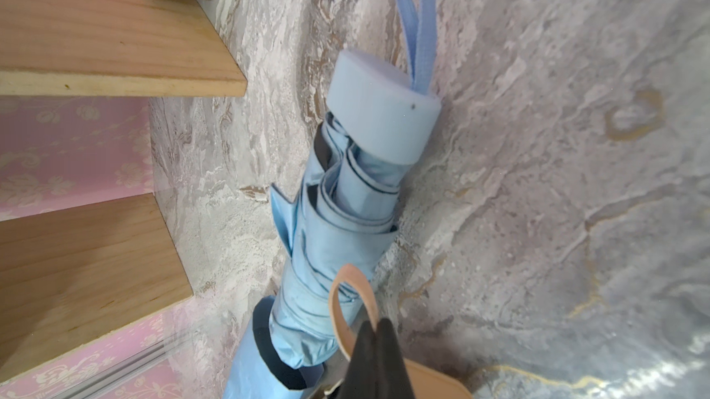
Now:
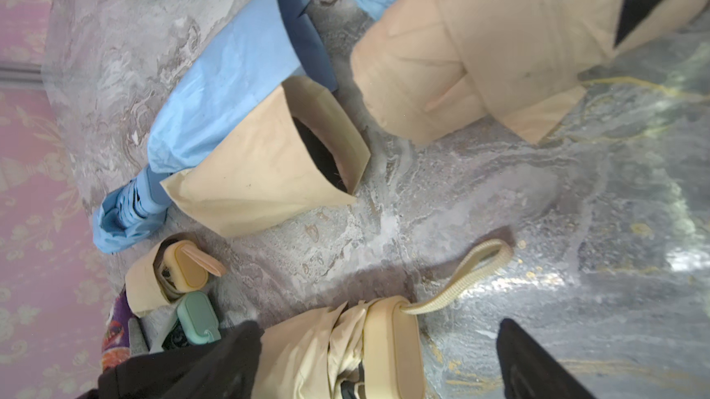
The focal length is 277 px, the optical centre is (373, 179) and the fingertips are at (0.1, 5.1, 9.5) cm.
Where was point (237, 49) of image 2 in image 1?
[245, 373]
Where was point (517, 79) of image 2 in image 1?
out of view
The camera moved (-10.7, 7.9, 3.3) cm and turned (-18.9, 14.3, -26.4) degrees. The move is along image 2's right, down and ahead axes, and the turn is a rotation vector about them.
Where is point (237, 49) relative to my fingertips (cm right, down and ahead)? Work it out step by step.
Match in image 1: (245, 373)
Lens distortion: small, but non-square pixels can throw off triangulation
Depth by eye ≈ 17.6 cm
Right of the camera ≈ -8.6 cm
Down from the camera ≈ -7.7 cm
Offset = (right, down, depth) - fingertips = (-8.6, -7.7, 17.6) - (0.1, 5.1, 9.5) = (-8.7, -12.8, 8.1) cm
Would the fingertips close on that exact spot? no
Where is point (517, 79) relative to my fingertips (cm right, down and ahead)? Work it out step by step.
Match in image 1: out of view, so can't triangulate
Depth by eye ≈ 9.9 cm
Right of the camera ≈ 5.1 cm
Down from the camera ≈ -3.3 cm
Offset = (right, down, depth) - fingertips = (5.1, -3.3, 9.9) - (0.1, 5.1, 9.5) = (5.0, -8.4, 0.4) cm
Would the fingertips close on that exact spot? no
